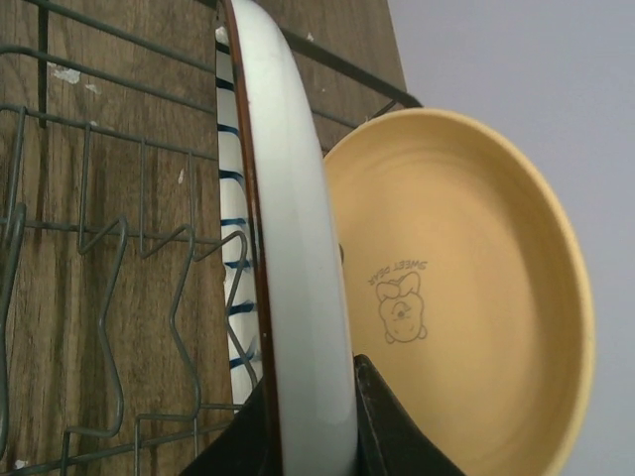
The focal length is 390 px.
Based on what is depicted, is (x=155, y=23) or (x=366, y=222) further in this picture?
(x=155, y=23)

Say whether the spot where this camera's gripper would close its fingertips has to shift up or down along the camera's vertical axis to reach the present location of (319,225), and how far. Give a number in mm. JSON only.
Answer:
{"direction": "up", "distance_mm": 36}

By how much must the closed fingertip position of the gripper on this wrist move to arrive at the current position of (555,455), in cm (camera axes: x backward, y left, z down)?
(-3.3, -7.9, 3.9)

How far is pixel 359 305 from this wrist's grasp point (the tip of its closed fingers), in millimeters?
137

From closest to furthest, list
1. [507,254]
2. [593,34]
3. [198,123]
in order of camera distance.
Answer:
[507,254] < [198,123] < [593,34]

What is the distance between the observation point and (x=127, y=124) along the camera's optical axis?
0.248m

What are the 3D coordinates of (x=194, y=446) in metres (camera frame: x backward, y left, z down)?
(-0.214, 0.067, 0.117)

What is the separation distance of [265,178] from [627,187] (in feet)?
1.210

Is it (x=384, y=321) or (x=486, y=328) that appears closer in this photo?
(x=486, y=328)

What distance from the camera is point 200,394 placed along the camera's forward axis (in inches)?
8.85

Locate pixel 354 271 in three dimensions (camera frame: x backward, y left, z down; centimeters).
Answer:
(-23.6, -2.4, 2.0)

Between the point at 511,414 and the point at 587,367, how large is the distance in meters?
0.043

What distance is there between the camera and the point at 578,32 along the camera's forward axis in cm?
35.2

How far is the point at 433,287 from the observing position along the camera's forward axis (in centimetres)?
19.9

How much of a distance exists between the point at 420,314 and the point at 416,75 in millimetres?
394

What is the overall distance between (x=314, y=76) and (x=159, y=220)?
0.759ft

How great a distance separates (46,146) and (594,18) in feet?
1.460

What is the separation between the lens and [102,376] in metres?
0.199

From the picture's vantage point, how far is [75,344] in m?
0.196

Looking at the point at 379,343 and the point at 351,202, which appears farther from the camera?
the point at 351,202

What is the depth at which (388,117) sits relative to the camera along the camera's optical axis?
0.645 feet

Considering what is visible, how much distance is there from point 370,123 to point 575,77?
0.864 ft

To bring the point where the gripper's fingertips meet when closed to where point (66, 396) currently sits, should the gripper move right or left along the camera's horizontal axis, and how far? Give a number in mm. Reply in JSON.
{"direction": "left", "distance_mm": 123}

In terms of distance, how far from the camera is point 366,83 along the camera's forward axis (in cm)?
23.7

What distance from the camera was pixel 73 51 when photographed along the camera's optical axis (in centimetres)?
23.9

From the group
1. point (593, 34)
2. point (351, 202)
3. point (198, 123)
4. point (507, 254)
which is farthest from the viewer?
point (593, 34)

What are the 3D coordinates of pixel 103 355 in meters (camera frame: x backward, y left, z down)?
(-0.202, 0.112, 0.062)
